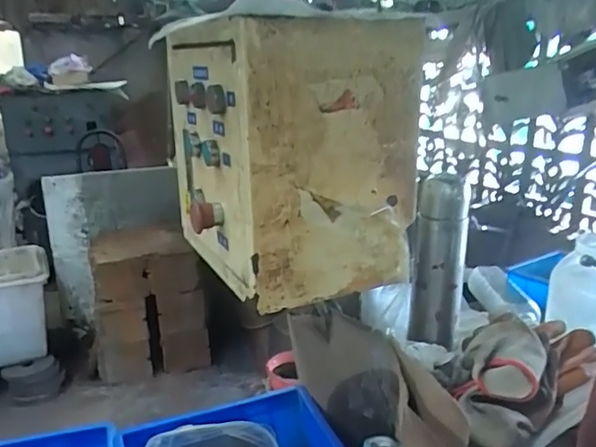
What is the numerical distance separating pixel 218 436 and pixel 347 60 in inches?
23.35

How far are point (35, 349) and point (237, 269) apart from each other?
72.74 inches

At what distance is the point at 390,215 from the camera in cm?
59.6

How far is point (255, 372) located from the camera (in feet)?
7.515

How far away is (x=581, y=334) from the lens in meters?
0.644

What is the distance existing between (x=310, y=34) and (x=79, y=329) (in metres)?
2.339

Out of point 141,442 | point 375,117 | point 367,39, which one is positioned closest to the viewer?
point 367,39

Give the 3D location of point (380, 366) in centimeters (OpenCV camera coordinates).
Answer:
(10.5, 18.2, 68.3)

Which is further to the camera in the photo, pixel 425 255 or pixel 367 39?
pixel 425 255

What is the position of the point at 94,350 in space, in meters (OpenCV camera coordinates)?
(-0.867, 0.541, 2.282)

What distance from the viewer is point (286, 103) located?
522 mm

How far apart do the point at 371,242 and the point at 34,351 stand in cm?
194.6

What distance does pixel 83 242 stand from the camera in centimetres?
233.0

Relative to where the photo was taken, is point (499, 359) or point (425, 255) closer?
point (499, 359)

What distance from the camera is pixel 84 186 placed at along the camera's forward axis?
7.609 feet

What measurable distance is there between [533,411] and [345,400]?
280mm

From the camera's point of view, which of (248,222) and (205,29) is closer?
(248,222)

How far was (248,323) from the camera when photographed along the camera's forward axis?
229.7cm

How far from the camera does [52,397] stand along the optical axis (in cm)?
219.3

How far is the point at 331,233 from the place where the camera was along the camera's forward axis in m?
0.574

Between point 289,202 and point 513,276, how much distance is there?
1.947ft

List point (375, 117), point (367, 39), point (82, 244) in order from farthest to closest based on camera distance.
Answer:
point (82, 244) > point (375, 117) > point (367, 39)

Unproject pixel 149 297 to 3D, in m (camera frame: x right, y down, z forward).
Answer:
(-0.615, 0.306, 2.222)
